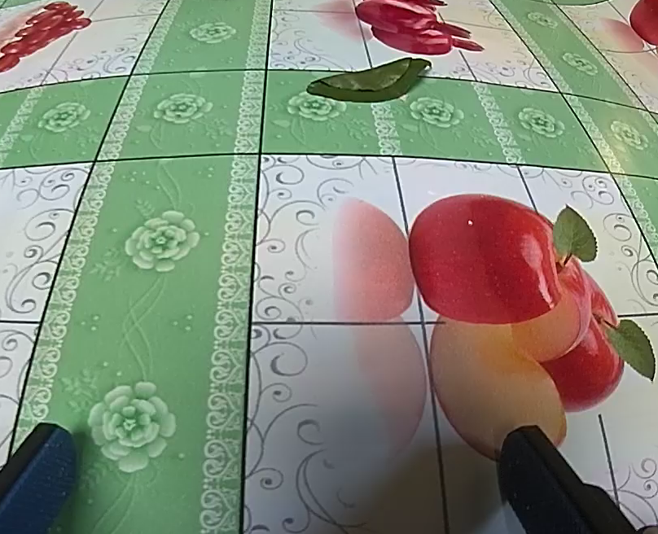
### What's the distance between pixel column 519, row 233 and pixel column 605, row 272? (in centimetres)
3.3 cm

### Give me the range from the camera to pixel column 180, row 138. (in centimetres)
17.2 cm

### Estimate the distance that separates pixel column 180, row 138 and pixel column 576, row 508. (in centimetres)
16.5 cm

